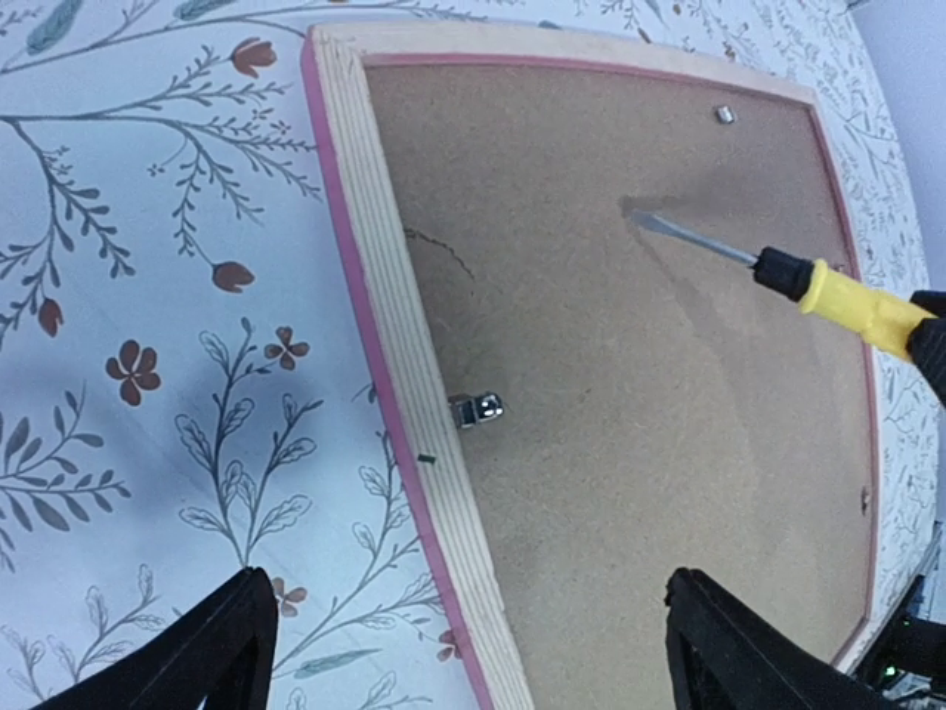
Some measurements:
If the image is given a quarter turn clockwise, would the screwdriver @ (x=884, y=318) end up below or above the small metal clip @ (x=484, y=407)?
below
If the small metal clip @ (x=484, y=407) is nudged a bit to the left in the camera view, does the horizontal gap between it and the screwdriver @ (x=884, y=318) shrink?
no
